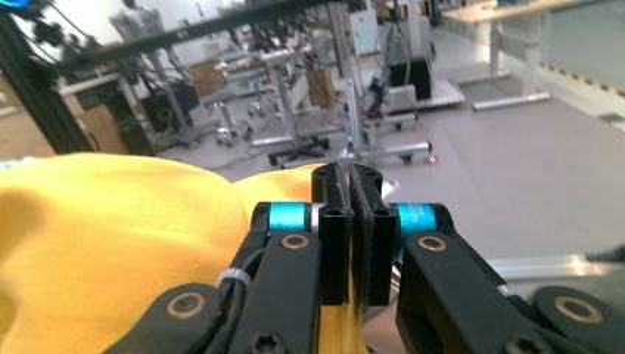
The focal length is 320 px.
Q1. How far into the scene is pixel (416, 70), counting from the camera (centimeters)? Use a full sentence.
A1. Measured from the camera, pixel (416, 70) is 262.6 centimeters away.

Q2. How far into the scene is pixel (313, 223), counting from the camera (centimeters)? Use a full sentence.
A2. Measured from the camera, pixel (313, 223) is 8.3 centimeters away.

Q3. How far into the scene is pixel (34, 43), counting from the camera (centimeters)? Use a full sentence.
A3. Measured from the camera, pixel (34, 43) is 95.7 centimeters away.

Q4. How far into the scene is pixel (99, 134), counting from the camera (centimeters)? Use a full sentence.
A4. Measured from the camera, pixel (99, 134) is 278.1 centimeters away.

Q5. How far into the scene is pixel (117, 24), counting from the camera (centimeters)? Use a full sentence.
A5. Measured from the camera, pixel (117, 24) is 304.1 centimeters away.

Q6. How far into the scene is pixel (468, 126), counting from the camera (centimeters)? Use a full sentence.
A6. Measured from the camera, pixel (468, 126) is 230.0 centimeters away.

